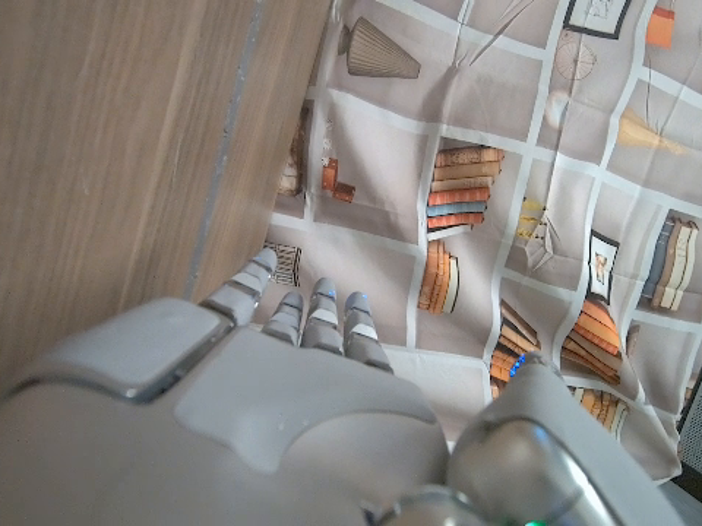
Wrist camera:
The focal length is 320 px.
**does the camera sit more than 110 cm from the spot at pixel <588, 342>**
no

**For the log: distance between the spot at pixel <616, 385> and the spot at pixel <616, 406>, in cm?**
5.6

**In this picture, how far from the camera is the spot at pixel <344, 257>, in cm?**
55.2

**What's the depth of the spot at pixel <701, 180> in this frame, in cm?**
57.3

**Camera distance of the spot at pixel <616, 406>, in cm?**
61.2

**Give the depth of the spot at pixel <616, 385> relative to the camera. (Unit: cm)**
59.0

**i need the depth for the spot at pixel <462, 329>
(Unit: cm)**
58.2

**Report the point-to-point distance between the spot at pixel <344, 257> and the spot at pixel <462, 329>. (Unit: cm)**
24.7

